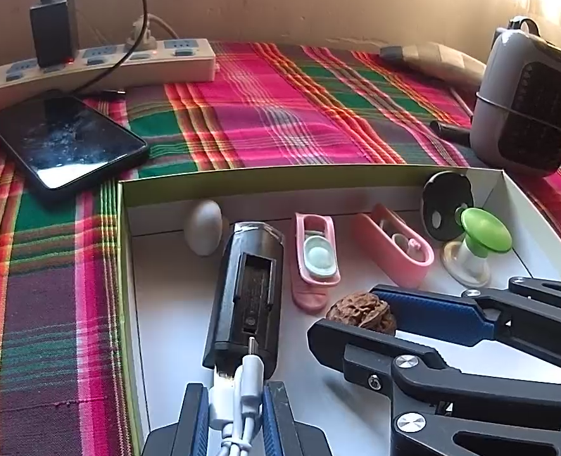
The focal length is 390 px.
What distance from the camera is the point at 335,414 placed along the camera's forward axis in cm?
13.7

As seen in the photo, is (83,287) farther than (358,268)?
No

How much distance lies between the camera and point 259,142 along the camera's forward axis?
274 millimetres

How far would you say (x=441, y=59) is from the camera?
1.507 ft

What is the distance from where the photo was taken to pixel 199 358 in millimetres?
144

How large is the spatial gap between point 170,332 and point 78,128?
181 millimetres

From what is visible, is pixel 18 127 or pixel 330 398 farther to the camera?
pixel 18 127

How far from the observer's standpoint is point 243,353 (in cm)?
12.8

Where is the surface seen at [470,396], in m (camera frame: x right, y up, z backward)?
(0.049, -0.040, -0.083)

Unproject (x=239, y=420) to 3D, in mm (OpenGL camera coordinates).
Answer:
(-12, -58, -108)

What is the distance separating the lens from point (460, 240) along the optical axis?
0.217m

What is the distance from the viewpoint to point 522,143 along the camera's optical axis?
0.987ft

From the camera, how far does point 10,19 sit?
352mm

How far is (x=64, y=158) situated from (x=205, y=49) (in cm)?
20.3

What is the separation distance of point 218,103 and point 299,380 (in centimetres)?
24.4

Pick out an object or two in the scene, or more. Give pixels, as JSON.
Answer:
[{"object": "bundled white USB cable", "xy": [234, 429]}]

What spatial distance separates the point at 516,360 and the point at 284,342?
0.126 metres
